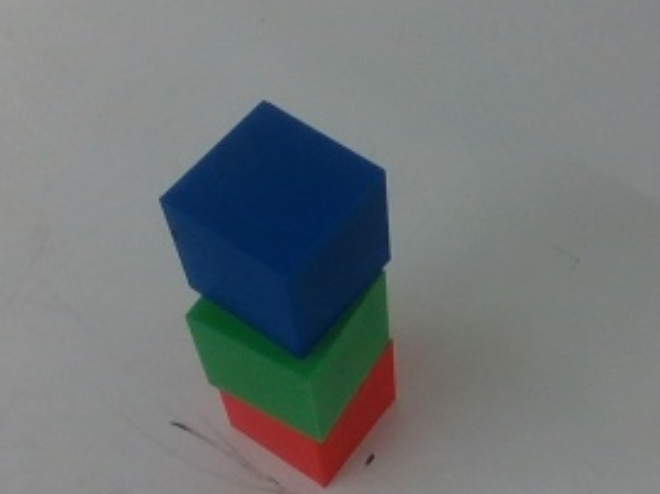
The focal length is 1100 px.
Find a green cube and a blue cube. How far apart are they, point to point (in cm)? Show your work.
Green cube: at (301, 390), depth ≈ 38.2 cm
Blue cube: at (275, 206), depth ≈ 34.4 cm
Gap across the image ≈ 6.1 cm
Depth gap = 38.2 - 34.4 = 3.8 cm
Distance = √(gap across the image² + depth gap²) = √(6.1² + 3.8²) = 7.2 cm
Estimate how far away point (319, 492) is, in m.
0.449
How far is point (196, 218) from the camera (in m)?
0.343
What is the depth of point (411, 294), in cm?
50.5
